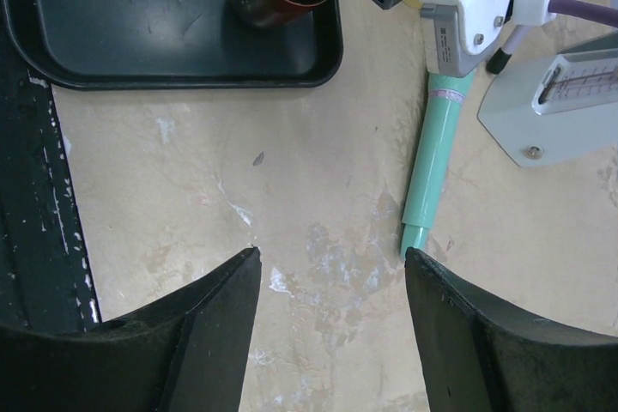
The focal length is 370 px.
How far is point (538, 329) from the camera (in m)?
0.073
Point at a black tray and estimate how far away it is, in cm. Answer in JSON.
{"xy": [102, 45], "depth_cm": 27.3}
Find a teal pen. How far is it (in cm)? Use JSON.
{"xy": [448, 89], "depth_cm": 37.1}
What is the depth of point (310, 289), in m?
0.355
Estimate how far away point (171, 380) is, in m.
0.063
